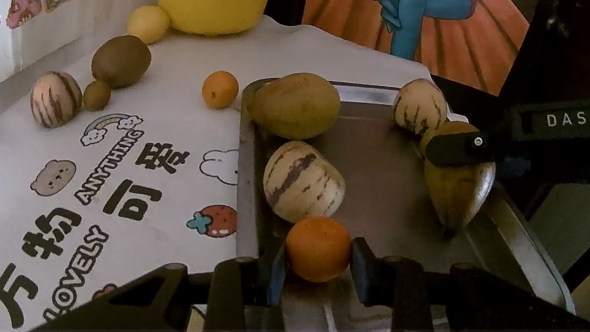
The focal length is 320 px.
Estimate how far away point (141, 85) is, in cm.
29.4
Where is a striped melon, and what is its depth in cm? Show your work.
Position in the image: (301, 185)
Opposite edges: (270, 158), (331, 214)
Size in the image = sqrt((331 - 270)^2 + (214 - 158)^2) = 83 px
Physical size: about 4.7 cm
Depth = focal length * physical size / size in the image = 320 * 4.7 / 83 = 18.1 cm
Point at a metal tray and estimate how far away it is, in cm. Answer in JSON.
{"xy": [386, 207], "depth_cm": 22.6}
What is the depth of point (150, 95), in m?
0.282
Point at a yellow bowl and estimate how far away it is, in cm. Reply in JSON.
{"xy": [224, 4], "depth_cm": 39.2}
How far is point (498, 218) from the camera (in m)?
0.226
